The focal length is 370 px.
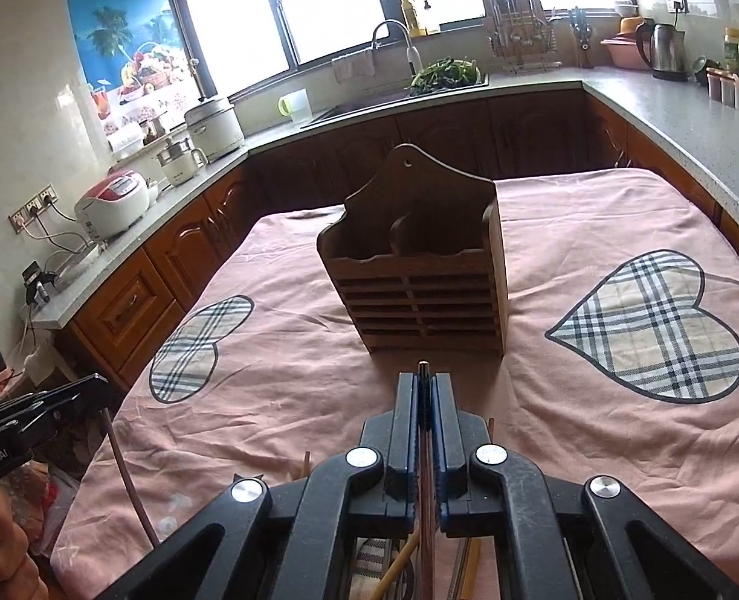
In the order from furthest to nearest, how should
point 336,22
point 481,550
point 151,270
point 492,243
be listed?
point 336,22, point 151,270, point 492,243, point 481,550

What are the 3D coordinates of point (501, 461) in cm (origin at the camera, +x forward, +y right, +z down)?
(7.4, 2.8, 3.6)

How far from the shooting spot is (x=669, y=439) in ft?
0.635

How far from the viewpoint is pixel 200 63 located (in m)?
1.991

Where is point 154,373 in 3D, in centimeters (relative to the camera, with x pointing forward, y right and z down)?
(48.0, -32.2, 10.9)

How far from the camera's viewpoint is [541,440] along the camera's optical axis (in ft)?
0.814

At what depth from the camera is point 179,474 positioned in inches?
12.88

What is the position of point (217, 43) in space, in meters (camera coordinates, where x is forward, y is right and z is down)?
(1.924, -1.092, -1.687)

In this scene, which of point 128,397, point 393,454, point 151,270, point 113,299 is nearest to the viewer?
point 393,454

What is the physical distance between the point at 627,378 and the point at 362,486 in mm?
280

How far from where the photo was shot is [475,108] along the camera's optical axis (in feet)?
3.875

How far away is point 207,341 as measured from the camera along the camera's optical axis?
503mm

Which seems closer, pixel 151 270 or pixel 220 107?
pixel 151 270

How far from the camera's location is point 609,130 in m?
0.815

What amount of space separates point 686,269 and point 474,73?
4.413ft

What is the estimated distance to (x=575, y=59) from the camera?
120.6 cm

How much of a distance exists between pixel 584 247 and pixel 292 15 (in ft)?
7.361

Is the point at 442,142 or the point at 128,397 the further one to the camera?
the point at 442,142

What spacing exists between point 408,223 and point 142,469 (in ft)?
1.329

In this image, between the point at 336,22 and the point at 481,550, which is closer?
the point at 481,550

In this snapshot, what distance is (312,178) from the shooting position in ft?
5.129

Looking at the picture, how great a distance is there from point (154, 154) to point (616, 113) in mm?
1971

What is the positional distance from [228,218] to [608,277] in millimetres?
1450
